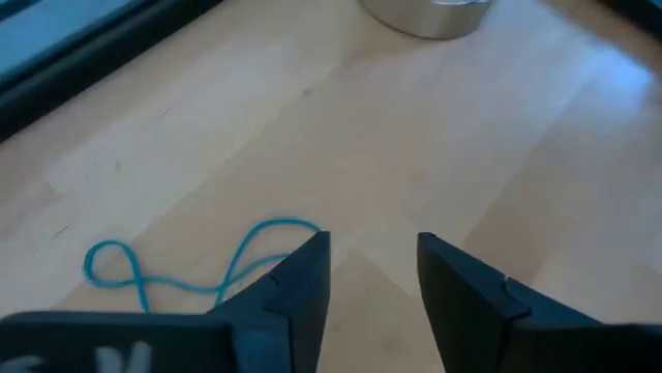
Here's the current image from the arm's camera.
In this image, the depth of point column 484, row 123 is roughly 23 cm.
The distance between the lens and point column 85, row 84 is 21 cm.
In this image, the depth of point column 326, row 183 is roughly 20 cm.
The depth of point column 188, row 117 is 21 cm.
Point column 458, row 344 appears at a camera distance of 8 cm.
Point column 446, row 118 lies at roughly 23 cm from the camera.
